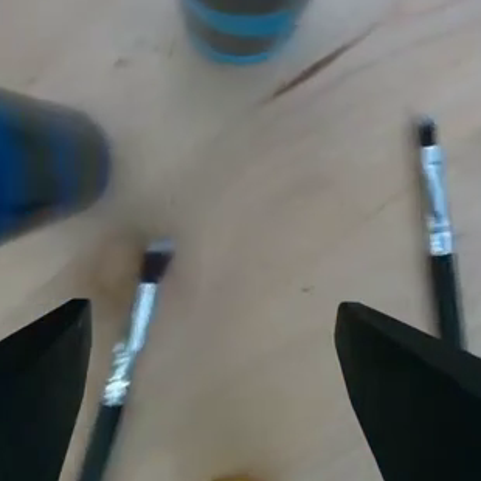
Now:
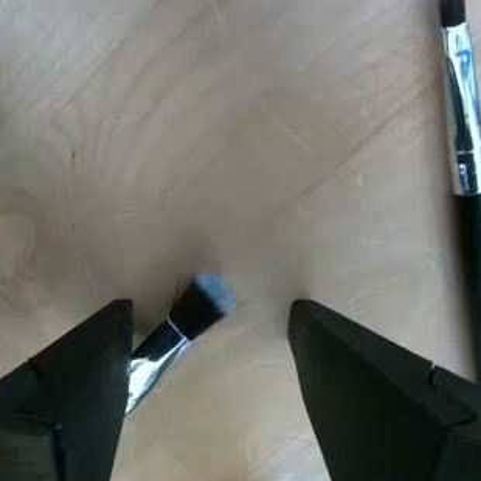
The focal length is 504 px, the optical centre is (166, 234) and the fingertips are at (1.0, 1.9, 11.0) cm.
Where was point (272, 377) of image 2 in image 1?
[302, 376]
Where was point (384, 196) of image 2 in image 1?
[383, 250]
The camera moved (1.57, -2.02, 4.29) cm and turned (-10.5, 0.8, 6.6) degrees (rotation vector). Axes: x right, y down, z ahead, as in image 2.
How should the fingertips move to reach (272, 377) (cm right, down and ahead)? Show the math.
In image 1: (302, 376)
Lens distortion: small
Corrected for the turn = (302, 376) rotated by (10.5, -0.8, -6.6) degrees = (300, 265)
Disparity in y = 265 − 377 = -112 px
Pixels from centre = 265 − 234 = 31 px
Depth = (focal length × move down − pixels from centre × move ahead) ÷ disparity = (504 × (-2.02) − 31 × 4.29) ÷ (-112) = (-1018.08 − 132.99) ÷ (-112) = -1151.07 ÷ (-112) = 10.3 cm
Right of the camera = (x − centre x) × depth ÷ focal length = (272 − 166) × 10.3 ÷ 504 = 2.2 cm
Down from the camera = (y − centre y) × depth ÷ focal length = (377 − 234) × 10.3 ÷ 504 = 2.9 cm
From the fingertips = (right, down, depth) − fingertips = (2.2, 2.9, 10.3) − (1.0, 1.9, 11.0) = (1.2, 1.0, -0.7) cm
Between the fingers? yes
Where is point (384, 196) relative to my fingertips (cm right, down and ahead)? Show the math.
In image 1: (383, 250)
Lens distortion: small
Corrected for the turn = (383, 250) rotated by (10.5, -0.8, -6.6) degrees = (373, 132)
Disparity in y = 132 − 196 = -64 px
Pixels from centre = 132 − 234 = -102 px
Depth = (focal length × move down − pixels from centre × move ahead) ÷ disparity = (504 × (-2.02) − (-102) × 4.29) ÷ (-64) = (-1018.08 − (-437.58)) ÷ (-64) = -580.5 ÷ (-64) = 9.1 cm
Right of the camera = (x − centre x) × depth ÷ focal length = (384 − 166) × 9.1 ÷ 504 = 3.9 cm
Down from the camera = (y − centre y) × depth ÷ focal length = (196 − 234) × 9.1 ÷ 504 = -0.7 cm
From the fingertips = (right, down, depth) − fingertips = (3.9, -0.7, 9.1) − (1.0, 1.9, 11.0) = (2.9, -2.6, -1.9) cm
Between the fingers? no
